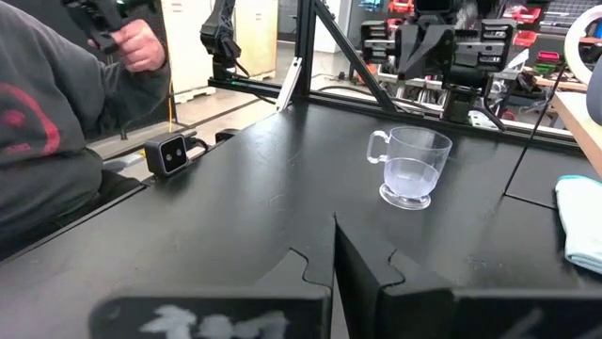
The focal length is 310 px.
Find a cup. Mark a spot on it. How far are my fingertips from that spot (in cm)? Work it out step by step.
Where the fingertips would meet: at (333, 223), depth ≈ 10.9 cm
Cup: at (417, 175), depth ≈ 36.4 cm
Ahead = object depth - fingertip depth = 36.4 - 10.9 = 25.5 cm
Right of the fingertips ≈ 12.4 cm
Down from the fingertips ≈ -1.3 cm
Total distance = sqrt(ahead^2 + right^2 + down^2) = sqrt(25.5^2 + 12.4^2 + (-1.3)^2) = 28.4 cm
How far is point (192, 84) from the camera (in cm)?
293.5
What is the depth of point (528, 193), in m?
0.43
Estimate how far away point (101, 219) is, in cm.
31.9
